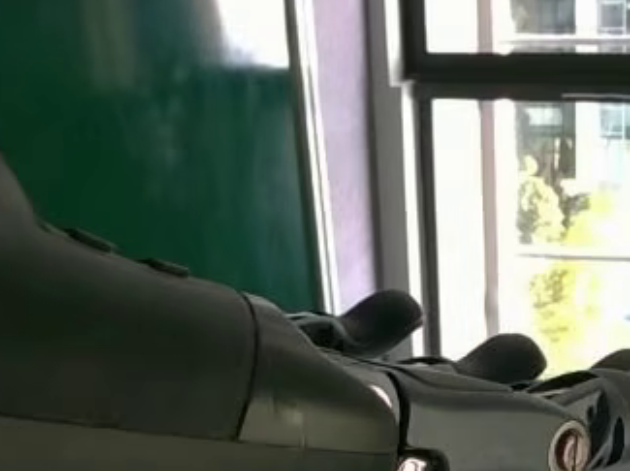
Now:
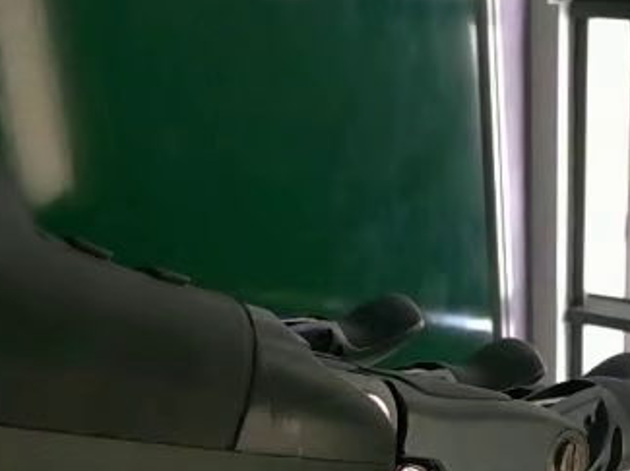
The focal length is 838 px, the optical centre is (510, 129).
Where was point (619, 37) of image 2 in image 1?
[466, 115]
